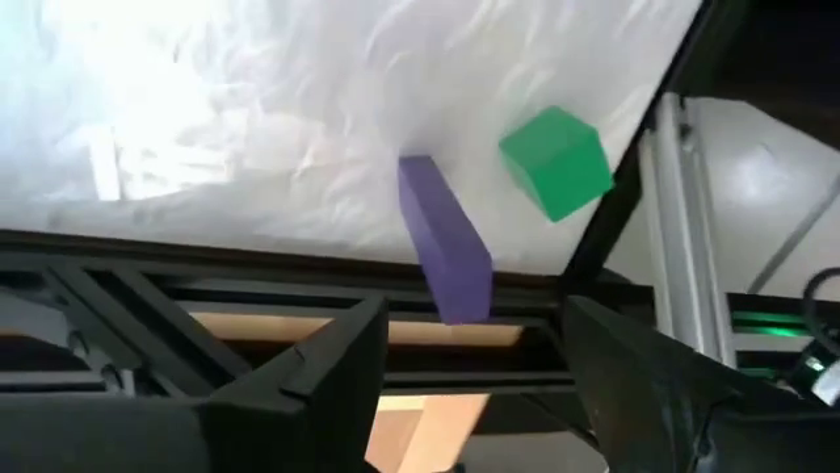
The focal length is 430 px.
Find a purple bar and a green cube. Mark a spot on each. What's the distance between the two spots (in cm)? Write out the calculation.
Purple bar: at (453, 254), depth ≈ 12.0 cm
Green cube: at (555, 157), depth ≈ 16.0 cm
Difference in the image plane ≈ 5.4 cm
Depth difference = 16.0 - 12.0 = 4.0 cm
Distance = √(difference in the image plane² + depth difference²) = √(5.4² + 4.0²) = 6.7 cm
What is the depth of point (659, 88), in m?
0.187
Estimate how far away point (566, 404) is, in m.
0.272
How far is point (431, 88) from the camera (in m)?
0.164
